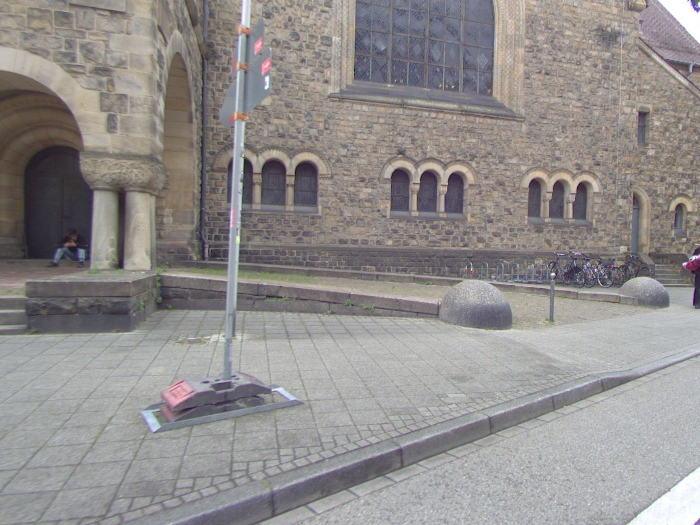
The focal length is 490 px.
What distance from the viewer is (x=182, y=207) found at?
13591mm

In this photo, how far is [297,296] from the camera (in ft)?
28.7

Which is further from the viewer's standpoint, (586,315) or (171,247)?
(171,247)

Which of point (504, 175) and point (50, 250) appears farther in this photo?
point (504, 175)

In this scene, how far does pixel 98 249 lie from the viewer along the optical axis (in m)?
8.30

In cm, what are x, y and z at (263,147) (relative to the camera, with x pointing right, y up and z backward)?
(-271, 350, -1560)

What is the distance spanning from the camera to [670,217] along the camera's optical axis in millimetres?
19827

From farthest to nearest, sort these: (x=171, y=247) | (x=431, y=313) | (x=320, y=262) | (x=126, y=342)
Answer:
1. (x=320, y=262)
2. (x=171, y=247)
3. (x=431, y=313)
4. (x=126, y=342)

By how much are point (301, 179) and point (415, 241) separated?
14.2 feet

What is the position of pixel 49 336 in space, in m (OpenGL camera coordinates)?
(-3.72, -0.89, -6.44)

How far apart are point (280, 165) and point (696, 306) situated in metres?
12.7

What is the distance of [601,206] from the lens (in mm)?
18005

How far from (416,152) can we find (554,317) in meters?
8.82

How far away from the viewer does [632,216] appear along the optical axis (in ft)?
60.1

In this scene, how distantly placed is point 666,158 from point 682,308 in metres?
11.0

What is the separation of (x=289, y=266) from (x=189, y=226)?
2894 millimetres

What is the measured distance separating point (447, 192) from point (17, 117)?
1259cm

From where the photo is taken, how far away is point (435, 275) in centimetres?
1452

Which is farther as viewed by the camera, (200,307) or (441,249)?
(441,249)

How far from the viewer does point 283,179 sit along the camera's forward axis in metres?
16.1

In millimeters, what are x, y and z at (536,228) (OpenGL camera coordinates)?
(6898, 1221, -17494)

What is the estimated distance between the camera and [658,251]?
19.8 meters

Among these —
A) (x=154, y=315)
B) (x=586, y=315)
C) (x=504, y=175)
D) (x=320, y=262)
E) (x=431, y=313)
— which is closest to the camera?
(x=154, y=315)
